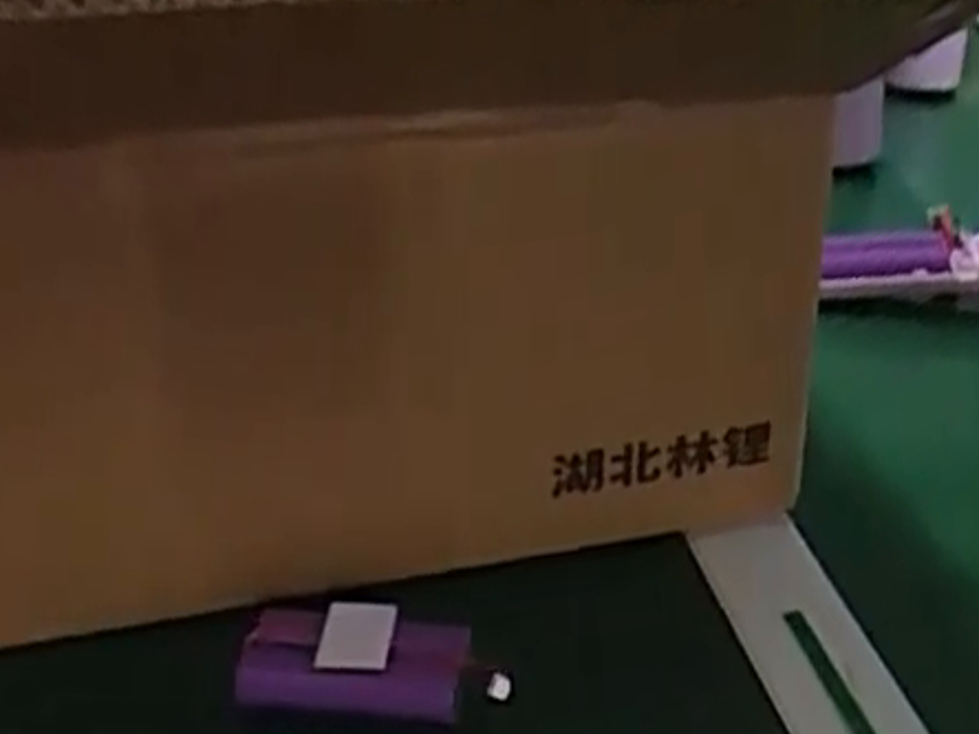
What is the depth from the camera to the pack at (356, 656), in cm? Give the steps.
Opposite edges: (239, 654), (512, 679)
True size across the view ≈ 8.4 cm
Size in pixels = √((512 − 239)² + (679 − 654)²) = 274 px
Focal length ≈ 1400 px
Depth = focal length × true size ÷ size in pixels = 1400 × 8.4 ÷ 274 = 42.9 cm
